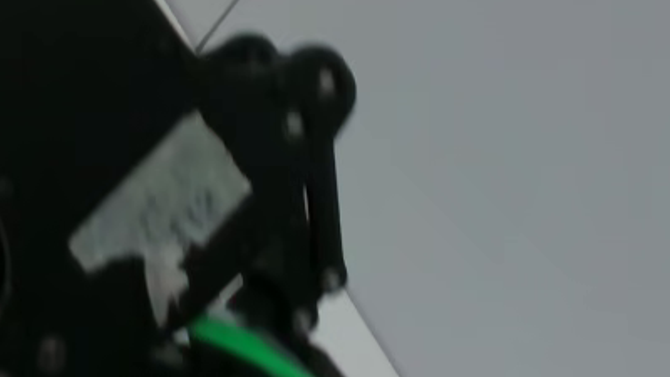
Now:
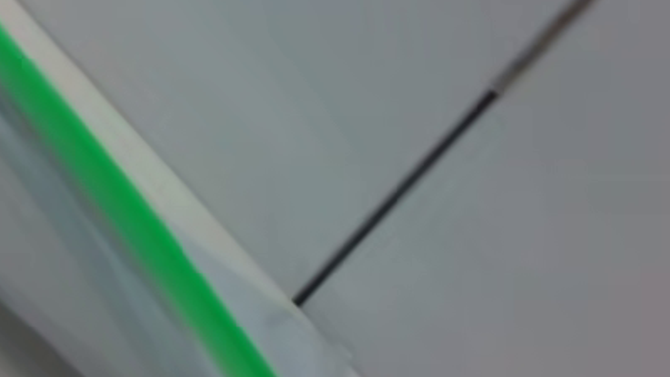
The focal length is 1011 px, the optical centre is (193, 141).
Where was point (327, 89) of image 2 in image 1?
out of view
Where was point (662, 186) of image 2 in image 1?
out of view
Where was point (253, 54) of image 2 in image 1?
out of view
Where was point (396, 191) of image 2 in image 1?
out of view
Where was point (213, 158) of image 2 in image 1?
out of view
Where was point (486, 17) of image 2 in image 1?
out of view
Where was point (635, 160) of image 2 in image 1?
out of view
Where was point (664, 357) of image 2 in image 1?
out of view
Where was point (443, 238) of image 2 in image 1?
out of view
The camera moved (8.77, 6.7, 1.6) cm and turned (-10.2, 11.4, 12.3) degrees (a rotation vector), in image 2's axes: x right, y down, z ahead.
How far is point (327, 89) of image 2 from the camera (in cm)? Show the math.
Match in image 1: out of view, so can't triangulate
Depth by eye: about 38.7 cm
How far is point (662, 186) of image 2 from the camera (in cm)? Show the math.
Match in image 1: out of view, so can't triangulate
Depth by eye: about 31.6 cm
